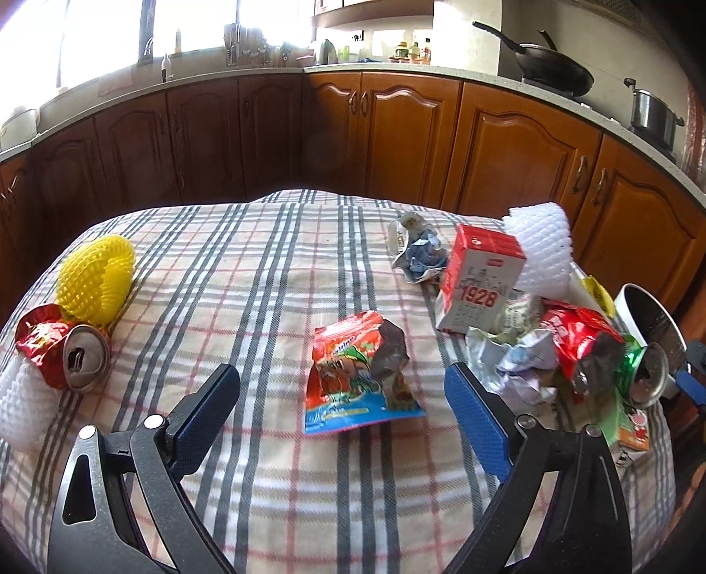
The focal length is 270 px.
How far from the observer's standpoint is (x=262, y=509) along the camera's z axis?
4.15 inches

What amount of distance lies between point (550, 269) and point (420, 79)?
0.898 meters

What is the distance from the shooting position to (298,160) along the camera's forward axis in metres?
1.415

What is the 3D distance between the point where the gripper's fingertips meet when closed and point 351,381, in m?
0.028

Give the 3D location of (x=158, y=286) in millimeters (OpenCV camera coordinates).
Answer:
(-183, -3, 231)

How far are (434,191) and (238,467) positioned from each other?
0.984m

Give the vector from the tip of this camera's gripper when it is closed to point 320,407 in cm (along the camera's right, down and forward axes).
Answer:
(-1.1, 3.3, 1.7)

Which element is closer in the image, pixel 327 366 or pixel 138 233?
pixel 327 366

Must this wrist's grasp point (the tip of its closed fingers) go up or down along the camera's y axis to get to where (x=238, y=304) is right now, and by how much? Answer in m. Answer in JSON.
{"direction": "up", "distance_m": 0.023}

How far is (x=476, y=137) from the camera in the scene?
67.1 centimetres

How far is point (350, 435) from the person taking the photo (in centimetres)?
14.6

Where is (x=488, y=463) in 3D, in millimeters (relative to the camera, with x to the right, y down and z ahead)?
(47, 55, 63)

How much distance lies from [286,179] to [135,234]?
4.191ft

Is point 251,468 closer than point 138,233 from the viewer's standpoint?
Yes

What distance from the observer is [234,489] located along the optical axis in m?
0.113

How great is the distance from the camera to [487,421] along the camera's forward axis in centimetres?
7.0

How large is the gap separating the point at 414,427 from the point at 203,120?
1.379 metres

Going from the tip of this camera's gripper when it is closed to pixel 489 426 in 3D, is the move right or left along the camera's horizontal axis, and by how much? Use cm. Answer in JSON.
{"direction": "right", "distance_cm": 4.7}

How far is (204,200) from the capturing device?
1216mm

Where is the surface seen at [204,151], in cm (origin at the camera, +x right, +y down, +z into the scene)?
(-65.4, -66.7, 106.8)

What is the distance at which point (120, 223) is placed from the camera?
1.066 feet

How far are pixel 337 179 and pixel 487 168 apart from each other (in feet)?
2.527

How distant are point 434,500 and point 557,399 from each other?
13.2cm

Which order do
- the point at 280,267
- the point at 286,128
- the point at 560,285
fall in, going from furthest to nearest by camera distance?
the point at 286,128, the point at 280,267, the point at 560,285

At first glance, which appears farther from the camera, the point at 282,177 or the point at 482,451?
the point at 282,177

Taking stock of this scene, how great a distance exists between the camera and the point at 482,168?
0.709 m

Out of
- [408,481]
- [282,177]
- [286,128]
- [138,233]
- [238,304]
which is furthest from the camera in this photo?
[282,177]
